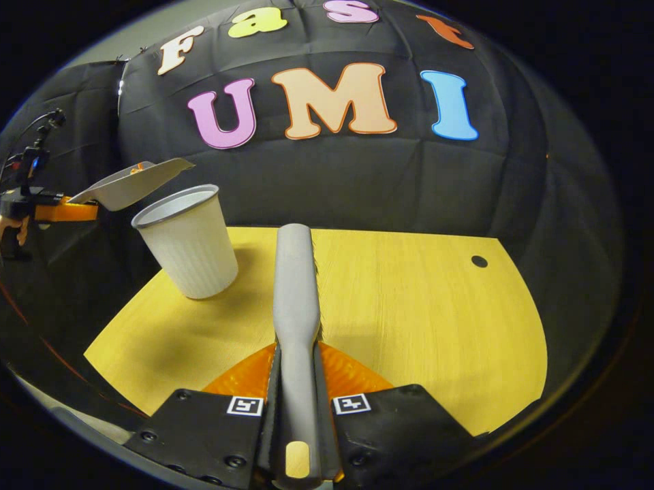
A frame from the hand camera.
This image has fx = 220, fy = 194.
the desktop @ [404, 307] camera distance ... 427 millimetres.
sensor-to-garbage bin @ [187, 243] distance ... 369 millimetres.
the booth wall @ [336, 184] range from camera ... 720 millimetres.
